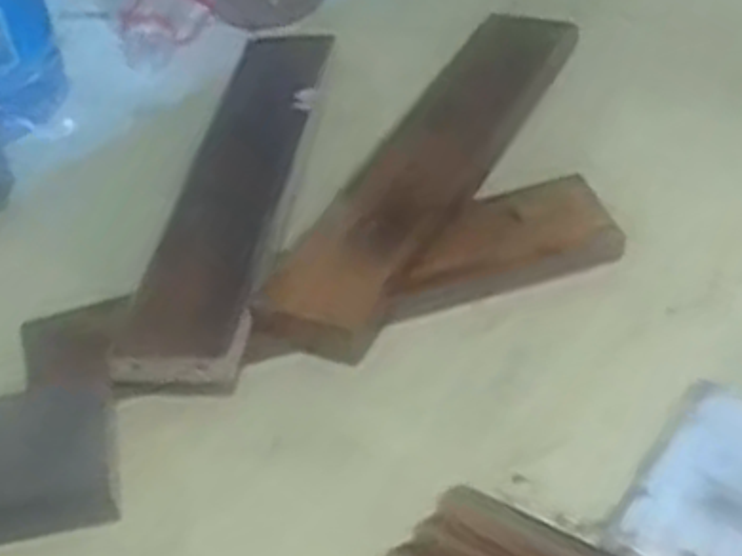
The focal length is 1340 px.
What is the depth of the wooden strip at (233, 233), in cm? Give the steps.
Endpoints: (282, 35), (161, 386)
True size ≈ 20.7 cm
Apparent size = √((282 - 161)² + (386 - 35)²) = 371 px
Depth = focal length × true size / apparent size = 1340 × 20.7 / 371 = 74.8 cm
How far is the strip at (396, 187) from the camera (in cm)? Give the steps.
Endpoints: (524, 15), (295, 348)
True size ≈ 22.3 cm
Apparent size = √((524 - 295)² + (348 - 15)²) = 404 px
Depth = focal length × true size / apparent size = 1340 × 22.3 / 404 = 74.0 cm
